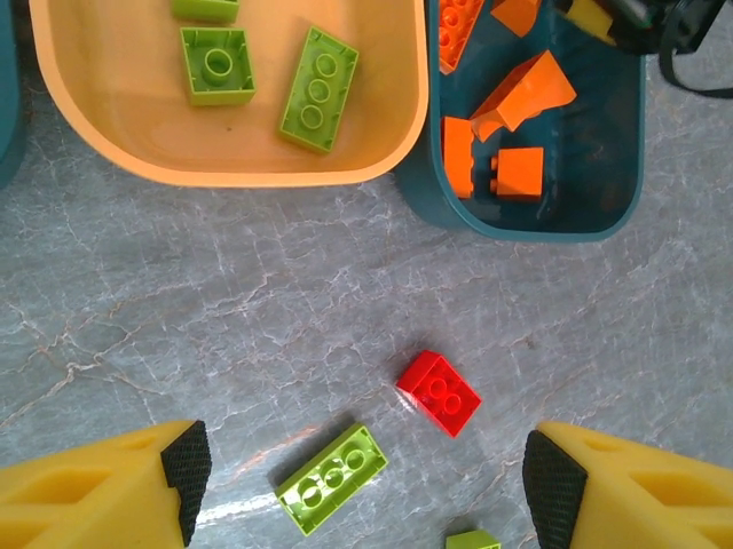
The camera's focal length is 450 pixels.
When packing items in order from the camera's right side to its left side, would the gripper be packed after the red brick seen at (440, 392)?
Yes
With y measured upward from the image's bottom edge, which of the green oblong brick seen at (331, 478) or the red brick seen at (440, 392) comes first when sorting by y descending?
The red brick
